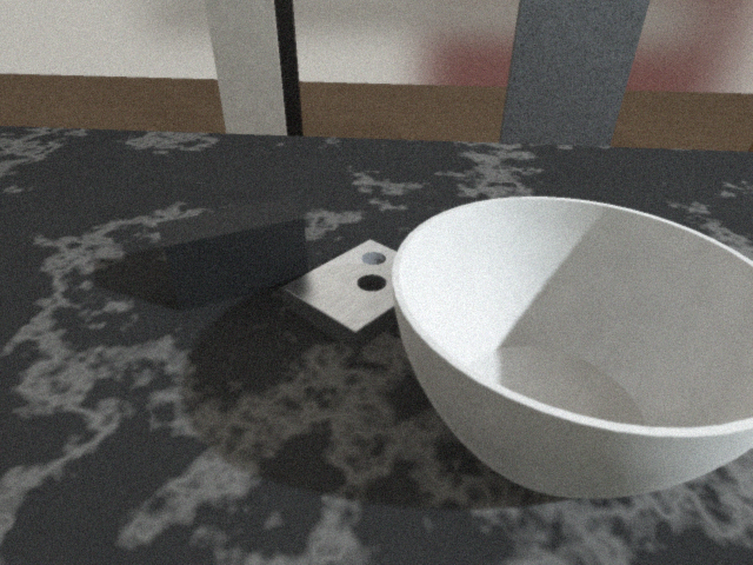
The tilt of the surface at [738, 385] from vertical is 22°.
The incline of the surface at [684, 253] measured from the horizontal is 82°.
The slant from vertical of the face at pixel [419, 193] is 90°.
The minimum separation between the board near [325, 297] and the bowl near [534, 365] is 4 cm.
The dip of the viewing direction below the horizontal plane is 35°.
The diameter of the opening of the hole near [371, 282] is 2 cm.
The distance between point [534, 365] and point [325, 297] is 13 cm.
